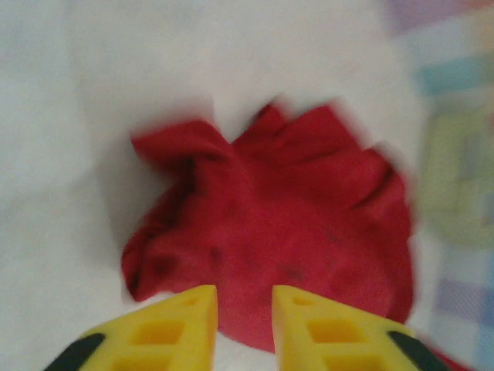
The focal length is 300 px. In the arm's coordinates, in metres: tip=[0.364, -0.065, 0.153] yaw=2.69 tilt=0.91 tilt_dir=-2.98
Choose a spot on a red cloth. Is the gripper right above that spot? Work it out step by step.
Red cloth: pixel (252, 206)
Spot straight below the gripper: (95, 250)
Gap right in the image ≈ 0.081 m
Gap up in the image ≈ 0.024 m
Image right, in the arm's axes = (cos(yaw), sin(yaw)) = (cos(2.69), sin(2.69)) = (-0.900, 0.436)
Image up, in the arm's axes = (-sin(yaw), cos(yaw)) = (-0.436, -0.900)
Move = gap right × image right + gap up × image up = 0.081 × (-0.900, 0.436) + 0.024 × (-0.436, -0.900) = (-0.083, 0.014) m
New position = tip + move = (0.364, -0.065) + (-0.083, 0.014) = (0.281, -0.051) m
Distance to move = √((-0.083)² + 0.014²) = 0.084 m
Lined up (within 0.02 m)? 0.084 ≥ 0.02, so no
